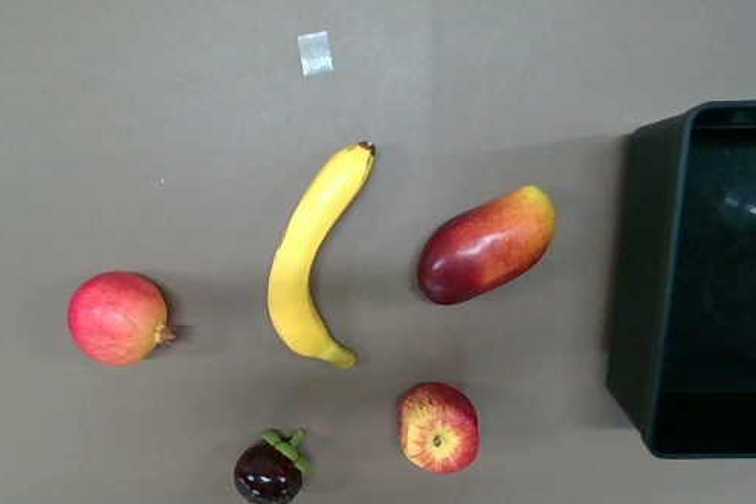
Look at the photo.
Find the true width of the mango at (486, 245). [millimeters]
63 millimeters
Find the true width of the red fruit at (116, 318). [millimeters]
78 millimeters
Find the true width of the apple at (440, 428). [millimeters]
67 millimeters
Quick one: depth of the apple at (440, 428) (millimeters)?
484 millimeters
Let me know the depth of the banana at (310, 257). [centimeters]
47.7 centimeters
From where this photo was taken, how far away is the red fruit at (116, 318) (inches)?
18.2 inches
